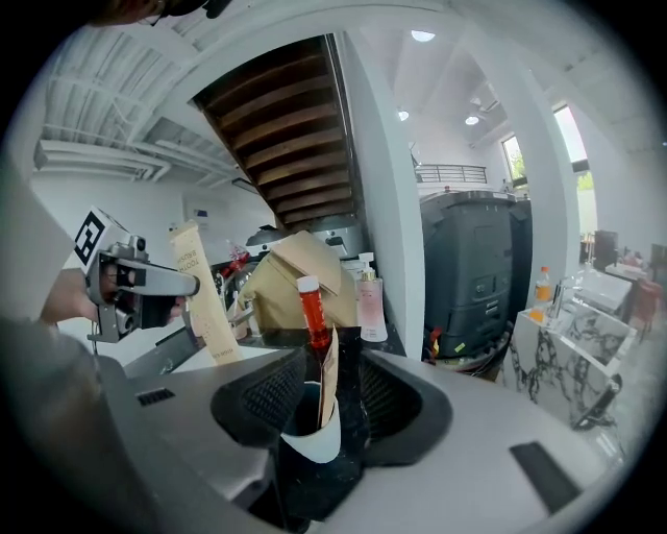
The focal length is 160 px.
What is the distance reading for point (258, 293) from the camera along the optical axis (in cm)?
55.5

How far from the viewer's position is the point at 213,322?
6.58 inches

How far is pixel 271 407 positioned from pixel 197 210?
10.238 feet

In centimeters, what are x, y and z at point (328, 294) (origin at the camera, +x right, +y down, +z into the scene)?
(-2.0, 8.5, 53.1)

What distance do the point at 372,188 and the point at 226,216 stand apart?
2.814 meters

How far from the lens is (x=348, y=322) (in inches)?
22.86

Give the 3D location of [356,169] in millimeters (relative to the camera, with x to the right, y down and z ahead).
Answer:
(300, -1355, 1898)

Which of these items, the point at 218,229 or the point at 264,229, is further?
the point at 218,229

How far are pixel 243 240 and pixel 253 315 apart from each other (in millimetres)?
2922

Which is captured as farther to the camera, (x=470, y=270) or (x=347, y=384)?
(x=470, y=270)

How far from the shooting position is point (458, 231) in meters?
0.639

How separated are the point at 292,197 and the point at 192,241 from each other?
7.399ft

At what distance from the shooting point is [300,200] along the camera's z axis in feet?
7.011

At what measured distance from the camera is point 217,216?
2.408 m

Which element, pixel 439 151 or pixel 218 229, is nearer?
pixel 218 229

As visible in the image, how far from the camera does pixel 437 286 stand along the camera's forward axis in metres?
0.789

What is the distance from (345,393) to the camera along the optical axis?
283 millimetres
